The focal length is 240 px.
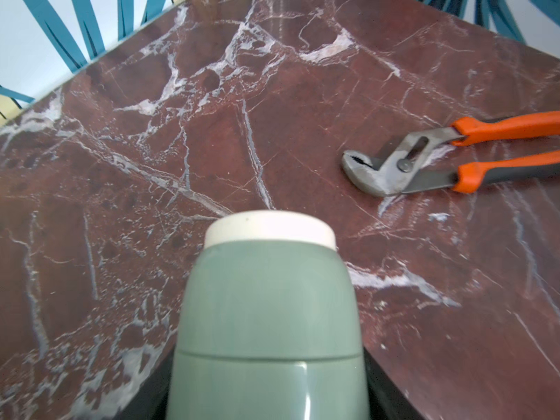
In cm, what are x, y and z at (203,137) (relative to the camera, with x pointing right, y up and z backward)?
(-7.0, 6.2, -21.2)

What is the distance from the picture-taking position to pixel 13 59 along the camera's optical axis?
0.735 ft

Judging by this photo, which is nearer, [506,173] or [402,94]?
[506,173]

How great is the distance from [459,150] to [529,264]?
0.306 ft

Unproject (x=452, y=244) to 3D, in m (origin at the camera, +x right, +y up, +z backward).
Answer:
(0.126, -0.024, -0.180)

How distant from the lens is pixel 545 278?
0.173m

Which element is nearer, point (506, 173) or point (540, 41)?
point (506, 173)

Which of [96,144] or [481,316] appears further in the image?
[96,144]

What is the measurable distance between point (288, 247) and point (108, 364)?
0.161 meters

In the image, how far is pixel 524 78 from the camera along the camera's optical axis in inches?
9.51

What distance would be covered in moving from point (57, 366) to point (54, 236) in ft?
0.291

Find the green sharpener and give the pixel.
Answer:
(270, 309)

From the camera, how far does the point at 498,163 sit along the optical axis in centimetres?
18.4

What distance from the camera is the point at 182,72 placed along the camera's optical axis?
242 millimetres

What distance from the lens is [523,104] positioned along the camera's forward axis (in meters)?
0.230

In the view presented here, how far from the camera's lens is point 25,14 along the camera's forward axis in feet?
0.704

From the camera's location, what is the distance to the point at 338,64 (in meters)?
0.247

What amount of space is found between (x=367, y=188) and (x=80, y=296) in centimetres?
22.3
